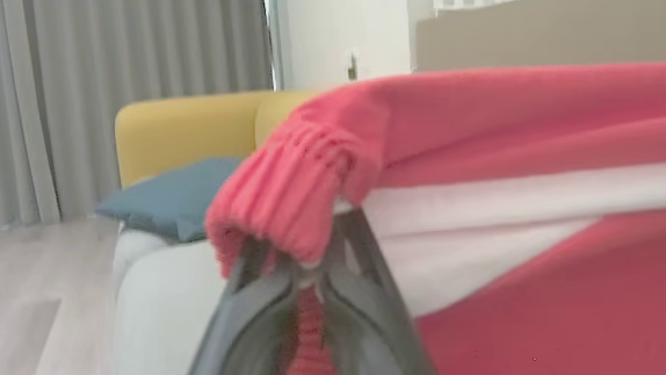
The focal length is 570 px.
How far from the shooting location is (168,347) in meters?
0.878

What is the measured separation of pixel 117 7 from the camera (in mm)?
3228

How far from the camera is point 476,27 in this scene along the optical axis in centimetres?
143.6

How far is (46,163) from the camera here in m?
3.220

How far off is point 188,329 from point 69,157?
2.722 meters

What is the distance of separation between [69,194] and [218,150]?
125.8 cm

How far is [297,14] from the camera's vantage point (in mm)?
2876

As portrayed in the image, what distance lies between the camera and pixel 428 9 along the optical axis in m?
1.755

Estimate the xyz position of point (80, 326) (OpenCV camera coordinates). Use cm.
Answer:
(-81.6, 45.1, 182.1)

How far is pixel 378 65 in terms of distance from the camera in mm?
2010

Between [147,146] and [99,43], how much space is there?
1056 millimetres

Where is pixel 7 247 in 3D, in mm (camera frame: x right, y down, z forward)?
(-1614, 301, 2748)

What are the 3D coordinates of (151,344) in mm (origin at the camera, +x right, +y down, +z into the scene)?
(-291, 251, 911)

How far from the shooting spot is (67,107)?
3226 millimetres

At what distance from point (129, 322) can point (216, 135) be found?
166.6cm

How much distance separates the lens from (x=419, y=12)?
174.6 centimetres

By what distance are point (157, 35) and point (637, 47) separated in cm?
291.0
